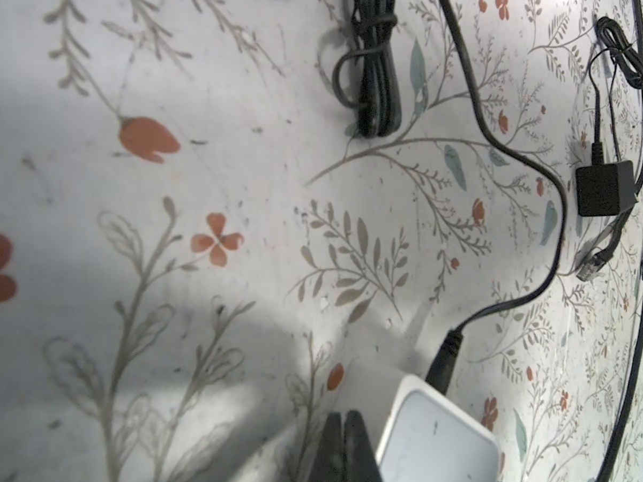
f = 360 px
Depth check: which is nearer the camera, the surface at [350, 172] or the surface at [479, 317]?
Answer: The surface at [350, 172].
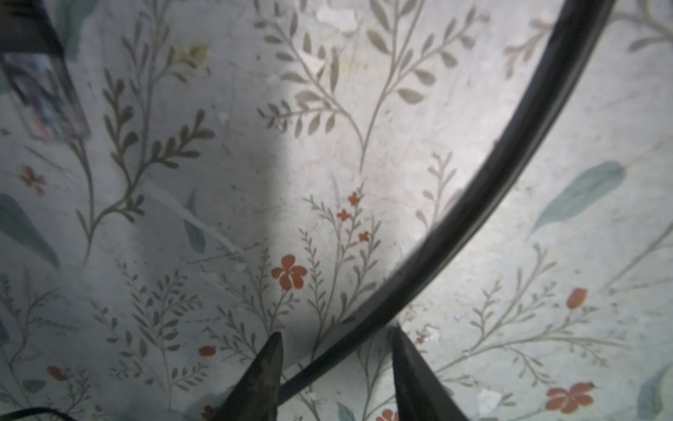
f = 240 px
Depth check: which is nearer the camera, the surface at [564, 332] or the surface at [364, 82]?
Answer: The surface at [364, 82].
